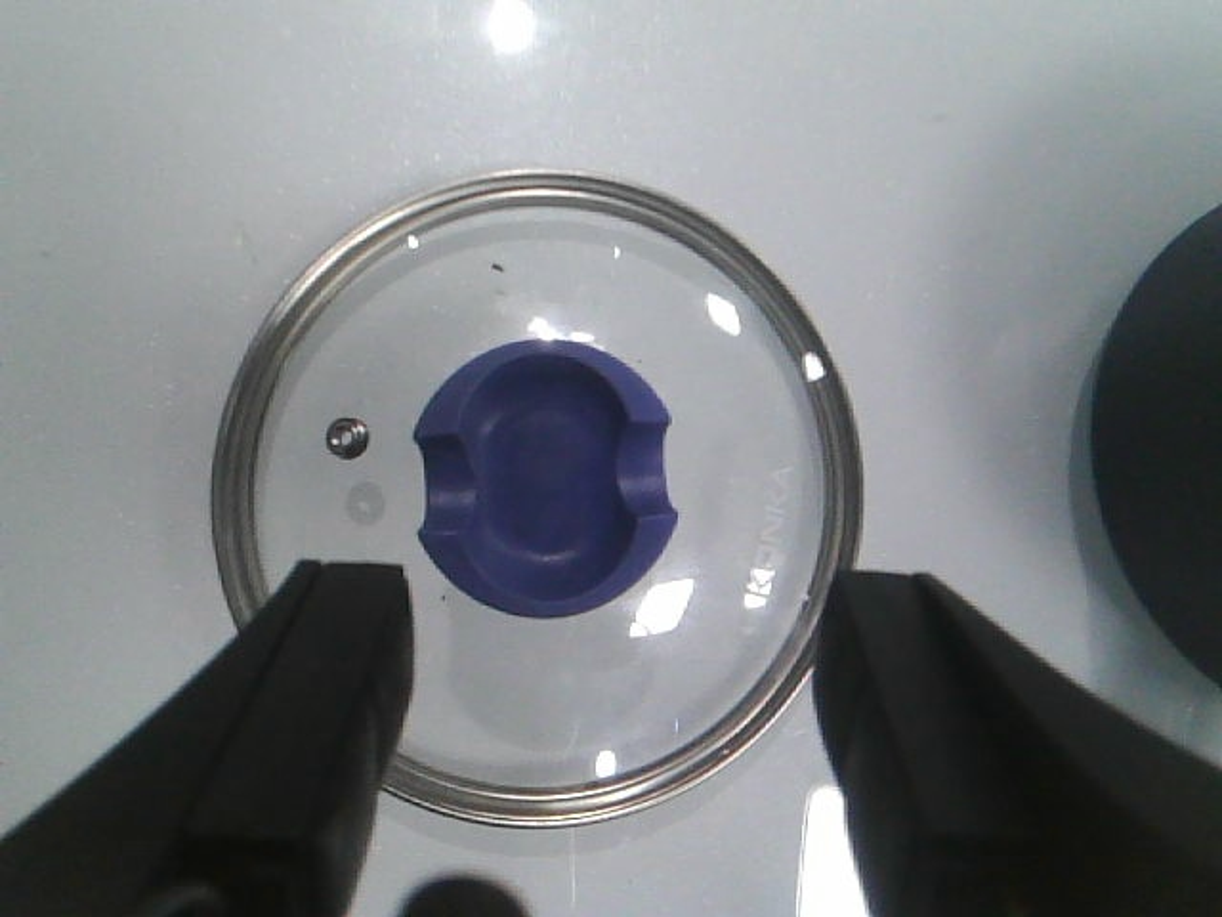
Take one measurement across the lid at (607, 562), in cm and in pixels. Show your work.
True size ≈ 17.7 cm
Endpoints: (328, 253), (760, 730)
Size in pixels = √((760 − 328)² + (730 − 253)²) = 644 px
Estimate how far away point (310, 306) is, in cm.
26.2
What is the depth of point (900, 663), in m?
0.094
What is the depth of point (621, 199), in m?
0.272
